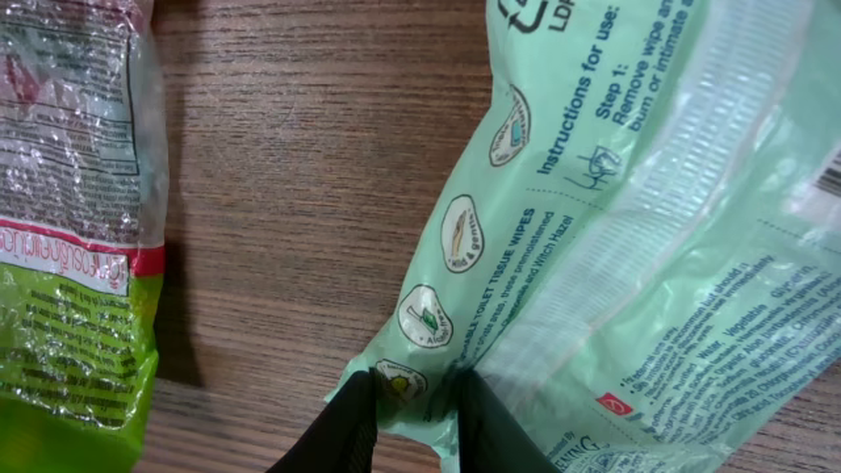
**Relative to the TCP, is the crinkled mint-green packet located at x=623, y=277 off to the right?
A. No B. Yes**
B

